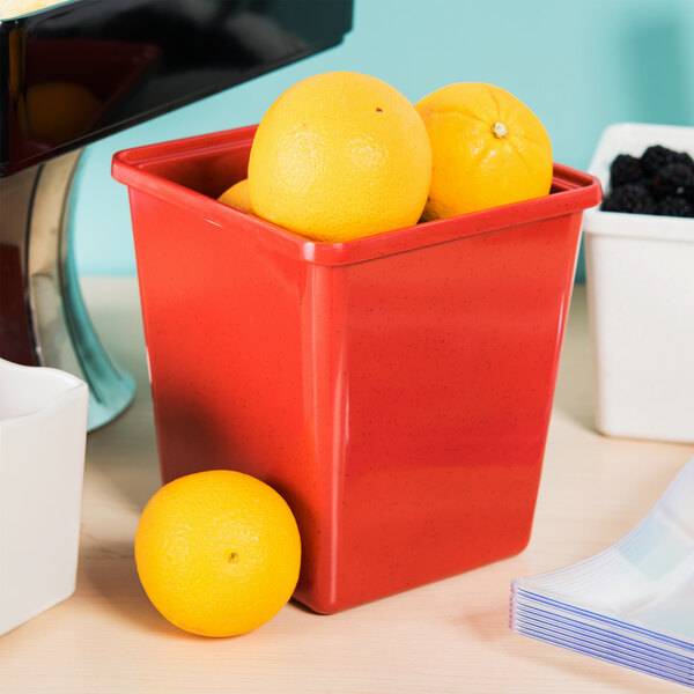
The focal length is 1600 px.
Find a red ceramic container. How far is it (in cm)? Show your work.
Position in the image: (356, 367)
Opposite edges: (113, 172), (537, 478)
Size in pixels = sqrt((537 - 113)^2 + (478 - 172)^2) = 523 px
Actual size: about 24.8 cm
Depth = focal length * actual size / size in pixels = 1600 * 24.8 / 523 = 75.9 cm
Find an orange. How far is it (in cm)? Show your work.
Position in the image: (339, 160)
Opposite edges: (249, 169), (429, 148)
Size in pixels = sqrt((429 - 249)^2 + (169 - 148)^2) = 181 px
Actual size: about 8.0 cm
Depth = focal length * actual size / size in pixels = 1600 * 8.0 / 181 = 70.7 cm
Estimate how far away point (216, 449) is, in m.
0.806
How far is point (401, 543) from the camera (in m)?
0.777
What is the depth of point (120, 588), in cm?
79.1
